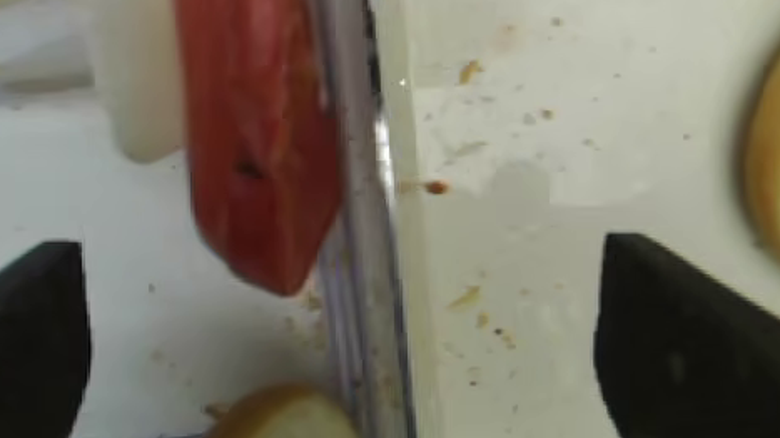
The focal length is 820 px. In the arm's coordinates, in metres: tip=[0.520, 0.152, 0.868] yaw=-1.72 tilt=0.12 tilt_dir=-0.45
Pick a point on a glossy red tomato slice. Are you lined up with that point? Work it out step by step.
Glossy red tomato slice: pixel (253, 137)
Spot straight below the gripper: (330, 176)
Offset right in the image: about -0.014 m
Offset up in the image: about 0.015 m
Image right, in the arm's axes = (cos(yaw), sin(yaw)) = (cos(-1.72), sin(-1.72)) = (-0.149, -0.989)
Image up, in the arm's axes = (-sin(yaw), cos(yaw)) = (0.989, -0.149)
Move = offset right * image right + offset up * image up = -0.014 * (-0.149, -0.989) + 0.015 * (0.989, -0.149) = (0.017, 0.012) m
Target = tip + move = (0.520, 0.152) + (0.017, 0.012) = (0.537, 0.164) m
Distance to move = sqrt(0.017^2 + 0.012^2) = 0.021 m
Lined up (within 0.02 m)? 0.021 >= 0.02, so no
